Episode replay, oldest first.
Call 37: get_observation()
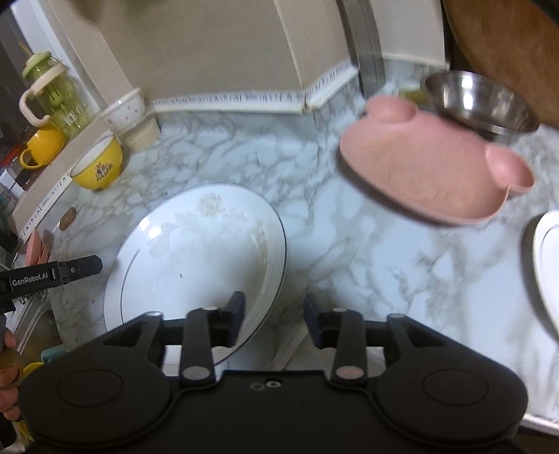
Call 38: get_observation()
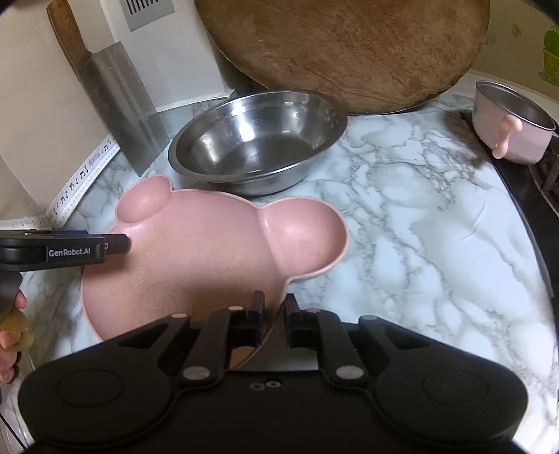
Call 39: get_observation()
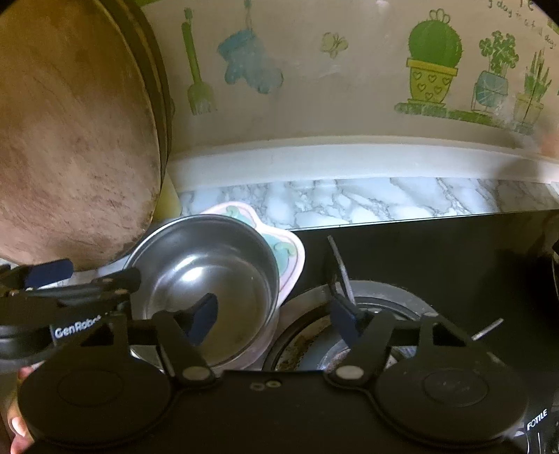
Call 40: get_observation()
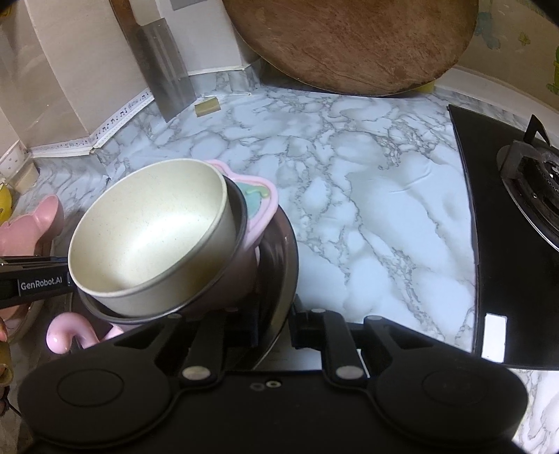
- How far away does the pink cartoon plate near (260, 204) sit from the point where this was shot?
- 13.4 centimetres.
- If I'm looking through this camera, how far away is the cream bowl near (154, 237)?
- 17.0 centimetres.
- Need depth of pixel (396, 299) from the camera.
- 18.5 centimetres.
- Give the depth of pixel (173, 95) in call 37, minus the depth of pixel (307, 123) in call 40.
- 10.5 centimetres.
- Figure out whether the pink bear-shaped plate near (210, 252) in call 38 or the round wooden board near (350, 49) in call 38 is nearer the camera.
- The pink bear-shaped plate.
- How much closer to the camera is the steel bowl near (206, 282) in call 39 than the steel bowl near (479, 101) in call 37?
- 7.2 centimetres.
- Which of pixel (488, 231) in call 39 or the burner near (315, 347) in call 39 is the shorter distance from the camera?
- The burner near (315, 347) in call 39.
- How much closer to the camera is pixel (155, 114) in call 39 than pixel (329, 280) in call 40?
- 5.1 centimetres.
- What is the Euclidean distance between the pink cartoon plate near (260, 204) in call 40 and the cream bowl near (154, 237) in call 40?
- 8.7 centimetres.
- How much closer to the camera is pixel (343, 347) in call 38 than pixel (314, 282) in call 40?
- 13.6 centimetres.
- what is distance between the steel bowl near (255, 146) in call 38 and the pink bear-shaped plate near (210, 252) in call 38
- 16.8 centimetres.
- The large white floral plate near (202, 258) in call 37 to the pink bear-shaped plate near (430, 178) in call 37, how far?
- 26.0 centimetres.
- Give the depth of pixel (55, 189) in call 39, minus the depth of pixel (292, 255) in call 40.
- 3.6 centimetres.
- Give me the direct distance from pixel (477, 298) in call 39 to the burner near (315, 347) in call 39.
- 19.5 centimetres.
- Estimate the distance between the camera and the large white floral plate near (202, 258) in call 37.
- 26.4 centimetres.
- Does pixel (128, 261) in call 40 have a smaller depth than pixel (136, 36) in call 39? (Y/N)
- N.
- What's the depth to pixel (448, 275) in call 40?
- 18.6 centimetres.
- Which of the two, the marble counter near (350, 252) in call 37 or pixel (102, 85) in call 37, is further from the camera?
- Pixel (102, 85) in call 37.
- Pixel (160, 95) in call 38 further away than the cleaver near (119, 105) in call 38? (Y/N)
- Y.
